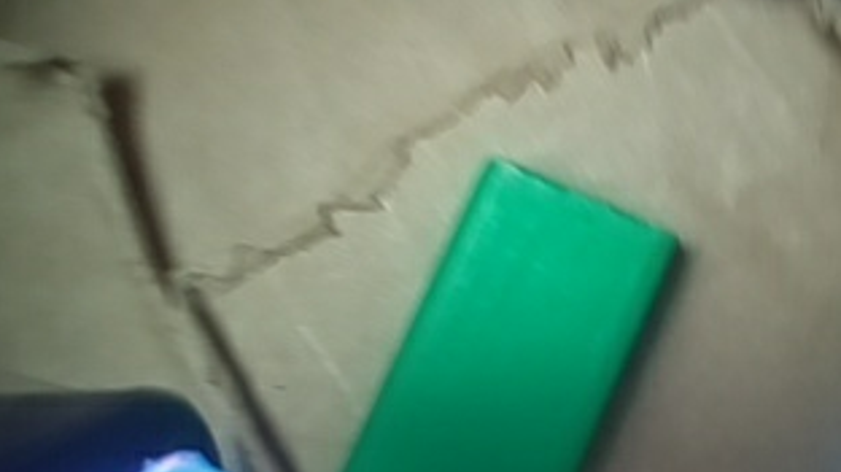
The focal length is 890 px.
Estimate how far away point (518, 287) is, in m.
0.124
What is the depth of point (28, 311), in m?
0.146
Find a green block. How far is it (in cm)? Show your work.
Location: (475, 435)
Edge pixels: (398, 361), (587, 446)
Span in the image = √((587 − 398)² + (446 − 361)²) = 207 px
True span ≈ 2.8 cm
Distance from the camera = focal length × true span ÷ span in the image = 890 × 2.8 ÷ 207 = 12.0 cm
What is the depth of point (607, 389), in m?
0.121
